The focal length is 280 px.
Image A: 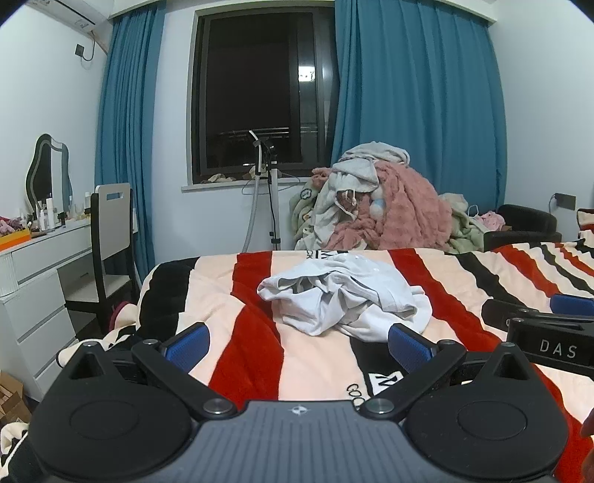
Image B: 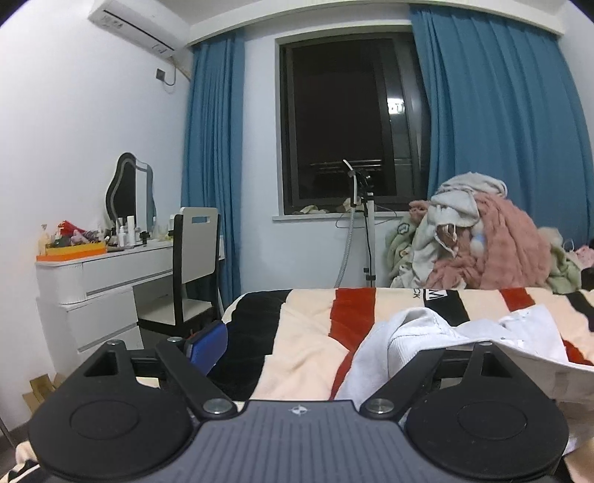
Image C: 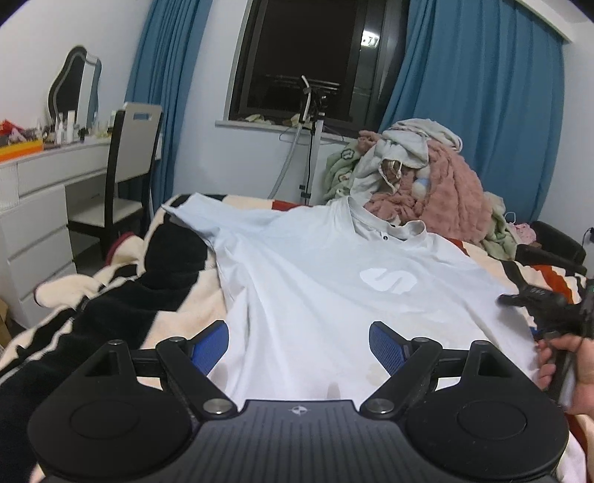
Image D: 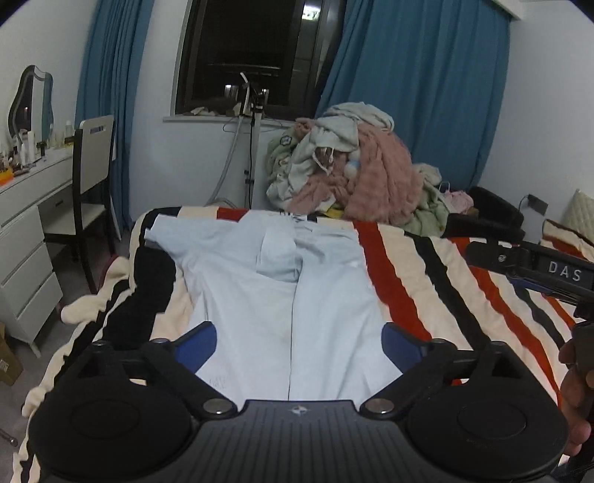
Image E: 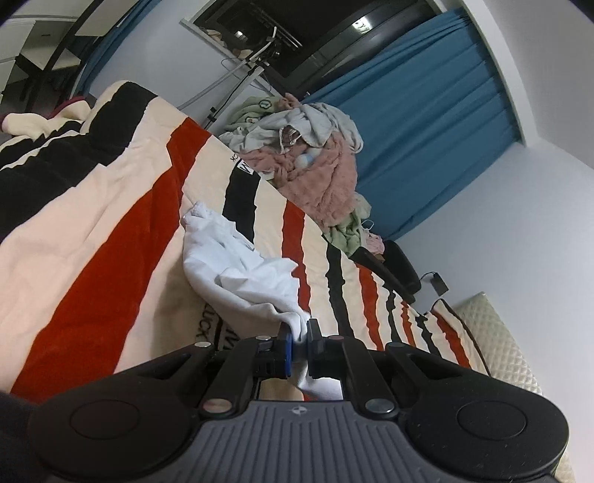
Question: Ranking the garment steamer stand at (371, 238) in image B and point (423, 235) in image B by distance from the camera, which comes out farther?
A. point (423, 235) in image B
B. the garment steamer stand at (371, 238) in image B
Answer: B. the garment steamer stand at (371, 238) in image B

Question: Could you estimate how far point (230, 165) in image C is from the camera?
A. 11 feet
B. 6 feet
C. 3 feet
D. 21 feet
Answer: B. 6 feet

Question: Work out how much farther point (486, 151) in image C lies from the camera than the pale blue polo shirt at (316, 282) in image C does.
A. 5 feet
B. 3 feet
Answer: B. 3 feet

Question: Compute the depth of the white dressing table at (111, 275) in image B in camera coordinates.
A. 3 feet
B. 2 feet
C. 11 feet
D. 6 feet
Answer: A. 3 feet

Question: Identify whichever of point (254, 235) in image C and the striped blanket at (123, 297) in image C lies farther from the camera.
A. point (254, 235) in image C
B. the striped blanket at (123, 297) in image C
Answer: A. point (254, 235) in image C

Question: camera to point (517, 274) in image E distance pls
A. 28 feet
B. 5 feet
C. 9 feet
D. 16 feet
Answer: B. 5 feet

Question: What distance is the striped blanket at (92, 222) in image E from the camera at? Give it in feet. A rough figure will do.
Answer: 1 foot.

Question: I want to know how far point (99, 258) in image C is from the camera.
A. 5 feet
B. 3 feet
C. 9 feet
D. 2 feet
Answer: A. 5 feet

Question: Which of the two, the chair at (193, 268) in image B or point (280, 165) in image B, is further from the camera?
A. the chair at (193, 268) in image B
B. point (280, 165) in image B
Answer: B. point (280, 165) in image B

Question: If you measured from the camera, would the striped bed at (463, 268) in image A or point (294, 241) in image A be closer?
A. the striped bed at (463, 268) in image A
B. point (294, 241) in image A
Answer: A. the striped bed at (463, 268) in image A

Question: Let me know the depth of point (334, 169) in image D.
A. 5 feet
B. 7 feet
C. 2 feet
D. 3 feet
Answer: A. 5 feet

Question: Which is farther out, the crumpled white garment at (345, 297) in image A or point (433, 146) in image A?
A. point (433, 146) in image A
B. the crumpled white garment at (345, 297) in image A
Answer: A. point (433, 146) in image A

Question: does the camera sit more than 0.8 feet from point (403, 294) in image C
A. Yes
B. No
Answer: A. Yes

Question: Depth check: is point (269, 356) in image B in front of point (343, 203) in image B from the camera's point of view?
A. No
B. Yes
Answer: B. Yes

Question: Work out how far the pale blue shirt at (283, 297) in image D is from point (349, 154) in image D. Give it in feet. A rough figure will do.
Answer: 4 feet.

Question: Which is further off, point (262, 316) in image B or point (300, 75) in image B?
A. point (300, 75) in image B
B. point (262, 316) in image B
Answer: A. point (300, 75) in image B

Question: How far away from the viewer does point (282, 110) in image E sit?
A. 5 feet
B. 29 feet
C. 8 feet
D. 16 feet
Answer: A. 5 feet

